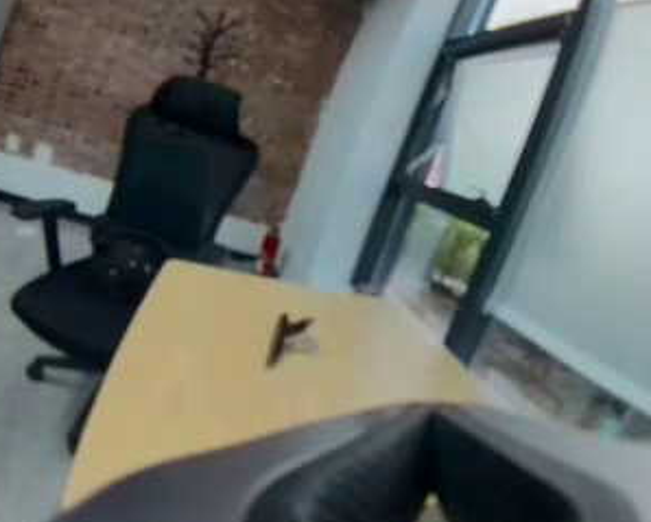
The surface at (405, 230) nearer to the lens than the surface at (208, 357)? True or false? false
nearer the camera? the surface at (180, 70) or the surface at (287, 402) the surface at (287, 402)
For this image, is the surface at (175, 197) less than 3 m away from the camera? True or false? true
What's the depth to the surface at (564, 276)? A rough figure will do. 0.8 m
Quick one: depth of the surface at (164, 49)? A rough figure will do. 2.2 m
